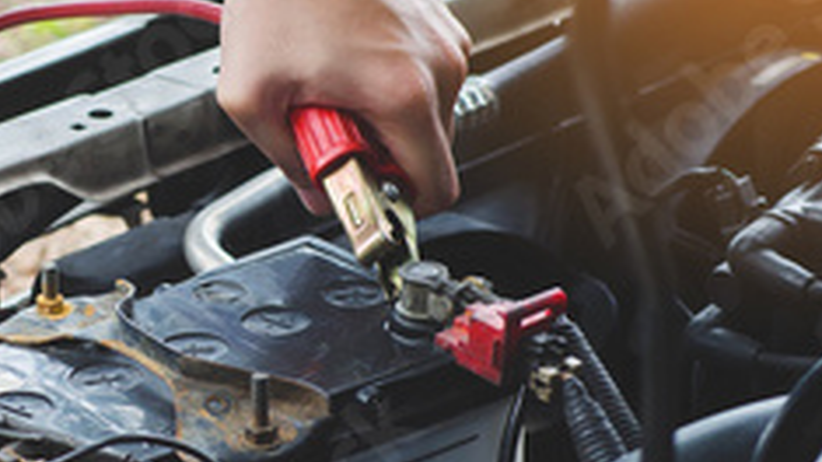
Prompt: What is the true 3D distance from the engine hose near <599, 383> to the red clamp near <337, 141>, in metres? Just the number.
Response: 0.141

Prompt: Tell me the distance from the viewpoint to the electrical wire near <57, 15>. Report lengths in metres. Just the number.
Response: 1.394

